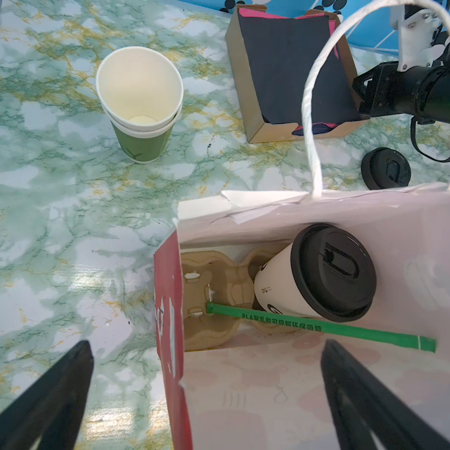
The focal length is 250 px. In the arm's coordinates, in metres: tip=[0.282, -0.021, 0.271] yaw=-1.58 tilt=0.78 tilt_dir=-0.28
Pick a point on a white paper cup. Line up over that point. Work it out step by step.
White paper cup: pixel (278, 290)
Going straight down, the gripper lands at: (152, 307)
Gap right in the image ≈ 0.124 m
Gap up in the image ≈ 0.019 m
Image right, in the arm's axes = (cos(yaw), sin(yaw)) = (cos(-1.58), sin(-1.58)) = (-0.009, -1.000)
Image up, in the arm's axes = (-sin(yaw), cos(yaw)) = (1.000, -0.009)
Move = gap right * image right + gap up * image up = 0.124 * (-0.009, -1.000) + 0.019 * (1.000, -0.009) = (0.018, -0.124) m
Target = tip + move = (0.282, -0.021) + (0.018, -0.124) = (0.300, -0.145) m
Length of the move = sqrt(0.018^2 + (-0.124)^2) = 0.125 m
Lined up to begin with (within 0.02 m)? 0.125 >= 0.02, so no
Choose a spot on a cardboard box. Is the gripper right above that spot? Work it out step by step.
Cardboard box: pixel (255, 117)
Going straight down, the gripper lands at: (152, 307)
Gap right in the image ≈ 0.144 m
Gap up in the image ≈ 0.265 m
Image right, in the arm's axes = (cos(yaw), sin(yaw)) = (cos(-1.58), sin(-1.58)) = (-0.009, -1.000)
Image up, in the arm's axes = (-sin(yaw), cos(yaw)) = (1.000, -0.009)
Move = gap right * image right + gap up * image up = 0.144 * (-0.009, -1.000) + 0.265 * (1.000, -0.009) = (0.264, -0.146) m
Target = tip + move = (0.282, -0.021) + (0.264, -0.146) = (0.546, -0.167) m
Length of the move = sqrt(0.264^2 + (-0.146)^2) = 0.302 m
Lined up (within 0.02 m)? 0.302 >= 0.02, so no
